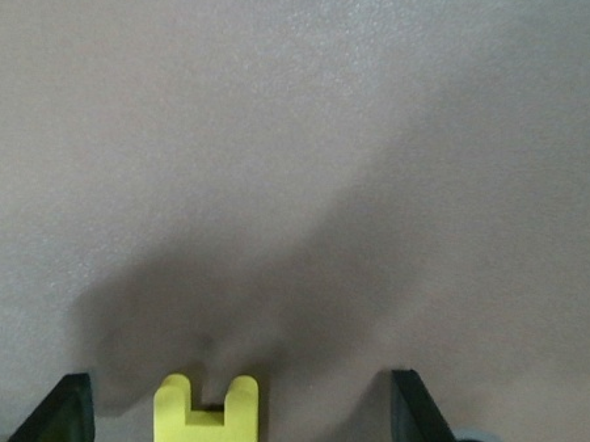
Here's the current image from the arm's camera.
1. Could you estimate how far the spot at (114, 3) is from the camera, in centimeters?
13.4 cm
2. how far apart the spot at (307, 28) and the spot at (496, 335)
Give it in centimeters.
10.2 cm
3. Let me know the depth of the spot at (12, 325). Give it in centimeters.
14.9 cm
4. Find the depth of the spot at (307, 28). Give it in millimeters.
135 mm
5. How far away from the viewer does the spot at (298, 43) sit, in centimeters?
13.6 cm
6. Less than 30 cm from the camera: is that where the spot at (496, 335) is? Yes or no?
yes
